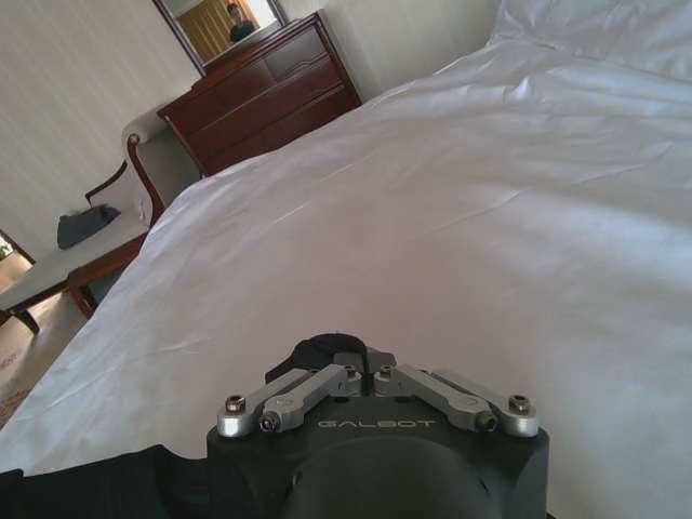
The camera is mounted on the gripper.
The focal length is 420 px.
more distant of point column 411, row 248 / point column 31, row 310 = Point column 31, row 310
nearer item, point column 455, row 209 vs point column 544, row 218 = Point column 544, row 218
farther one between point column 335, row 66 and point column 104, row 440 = Point column 335, row 66
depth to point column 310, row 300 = 49 cm
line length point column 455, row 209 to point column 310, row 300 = 20 cm
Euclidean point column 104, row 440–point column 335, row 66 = 238 cm
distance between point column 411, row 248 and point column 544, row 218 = 14 cm
